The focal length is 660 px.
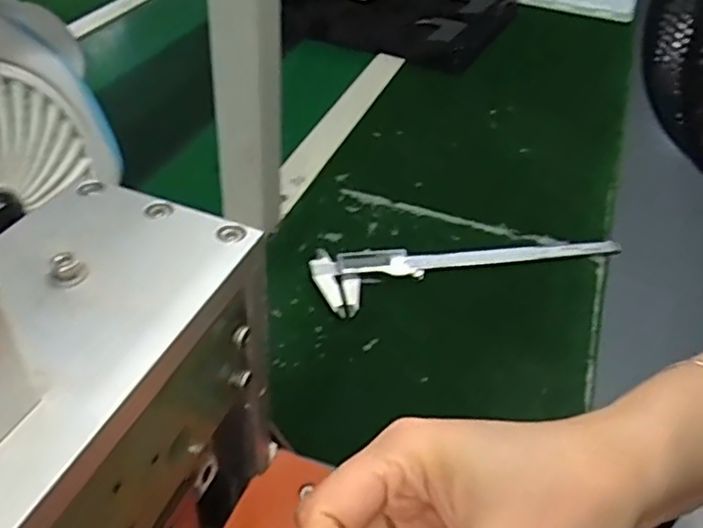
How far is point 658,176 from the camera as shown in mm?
627

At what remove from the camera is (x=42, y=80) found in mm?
400

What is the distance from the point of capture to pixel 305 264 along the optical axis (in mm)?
574

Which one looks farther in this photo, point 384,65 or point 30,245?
point 384,65

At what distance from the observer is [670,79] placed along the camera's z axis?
534 millimetres

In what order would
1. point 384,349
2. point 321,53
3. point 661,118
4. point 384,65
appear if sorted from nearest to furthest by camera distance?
1. point 384,349
2. point 661,118
3. point 384,65
4. point 321,53

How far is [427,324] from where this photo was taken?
0.532 meters

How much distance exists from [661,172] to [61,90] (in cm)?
51.6

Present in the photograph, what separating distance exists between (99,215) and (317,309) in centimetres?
31.7

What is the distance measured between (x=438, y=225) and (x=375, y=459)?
44.2 cm

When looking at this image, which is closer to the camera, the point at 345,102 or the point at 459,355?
the point at 459,355

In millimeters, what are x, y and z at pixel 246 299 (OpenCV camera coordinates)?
(-38, 13, 239)

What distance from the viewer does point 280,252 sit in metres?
0.598

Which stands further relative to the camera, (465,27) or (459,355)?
(465,27)

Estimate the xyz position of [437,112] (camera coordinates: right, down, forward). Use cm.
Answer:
(10.1, -17.8, 77.3)

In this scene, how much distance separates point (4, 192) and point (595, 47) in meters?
0.984

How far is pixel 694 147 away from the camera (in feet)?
1.900

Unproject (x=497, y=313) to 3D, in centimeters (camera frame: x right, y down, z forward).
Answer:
(12.1, 4.1, 54.9)

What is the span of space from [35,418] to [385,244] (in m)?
0.449

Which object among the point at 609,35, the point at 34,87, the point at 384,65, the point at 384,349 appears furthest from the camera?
the point at 609,35

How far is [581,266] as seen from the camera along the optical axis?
1.987 ft

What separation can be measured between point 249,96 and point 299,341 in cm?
19.5

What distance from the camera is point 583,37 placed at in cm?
111.5
